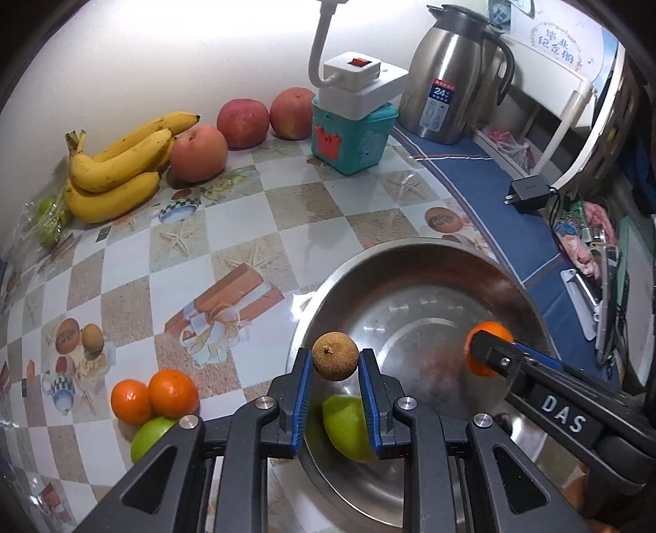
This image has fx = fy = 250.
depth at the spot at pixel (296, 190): 256 millimeters
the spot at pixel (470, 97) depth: 283 millimeters
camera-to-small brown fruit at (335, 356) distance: 121 millimeters
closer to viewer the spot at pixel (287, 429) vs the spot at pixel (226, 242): the spot at pixel (287, 429)
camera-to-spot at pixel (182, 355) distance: 168 millimeters
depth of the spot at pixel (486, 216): 279 millimeters
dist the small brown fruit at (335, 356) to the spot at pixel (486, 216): 288 millimeters
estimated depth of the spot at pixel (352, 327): 191 millimeters
